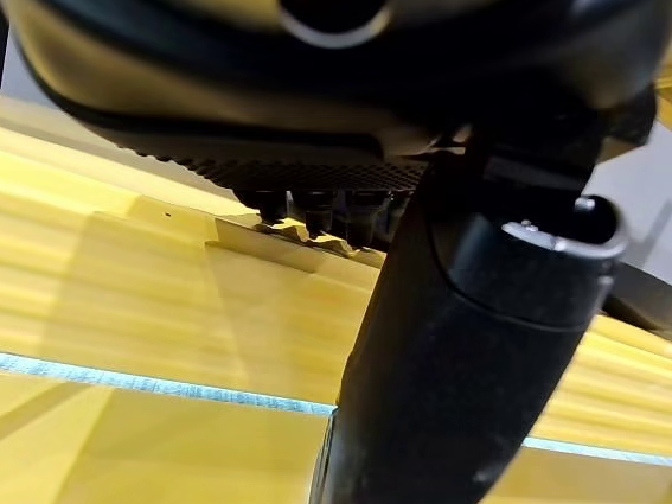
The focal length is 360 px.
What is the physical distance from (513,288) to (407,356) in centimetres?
2.3

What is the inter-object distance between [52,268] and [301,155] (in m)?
0.084

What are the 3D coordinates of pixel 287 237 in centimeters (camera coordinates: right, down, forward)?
(-1.5, -0.5, 11.3)

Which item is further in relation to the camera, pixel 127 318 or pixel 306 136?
pixel 127 318

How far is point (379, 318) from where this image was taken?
0.242 ft

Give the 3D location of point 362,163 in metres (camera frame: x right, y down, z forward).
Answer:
(0.005, -0.018, 0.072)

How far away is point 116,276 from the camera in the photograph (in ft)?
0.350

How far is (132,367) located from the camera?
0.362 ft

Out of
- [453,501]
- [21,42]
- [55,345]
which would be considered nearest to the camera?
[21,42]

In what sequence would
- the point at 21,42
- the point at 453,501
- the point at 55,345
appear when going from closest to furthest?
the point at 21,42 < the point at 453,501 < the point at 55,345

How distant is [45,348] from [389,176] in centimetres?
10.8

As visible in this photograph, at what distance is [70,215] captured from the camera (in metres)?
0.104

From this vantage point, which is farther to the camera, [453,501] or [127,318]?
[127,318]

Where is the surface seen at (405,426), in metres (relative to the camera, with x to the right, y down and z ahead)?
(0.014, 0.034, 0.069)

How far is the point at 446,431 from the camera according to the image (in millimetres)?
67

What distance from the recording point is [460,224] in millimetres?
59

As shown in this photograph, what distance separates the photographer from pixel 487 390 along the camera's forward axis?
0.206ft

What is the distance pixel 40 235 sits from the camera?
0.102m

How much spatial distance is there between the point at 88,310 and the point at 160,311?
1.9 cm

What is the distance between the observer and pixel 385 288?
0.072 meters

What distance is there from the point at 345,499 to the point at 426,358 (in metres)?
0.042
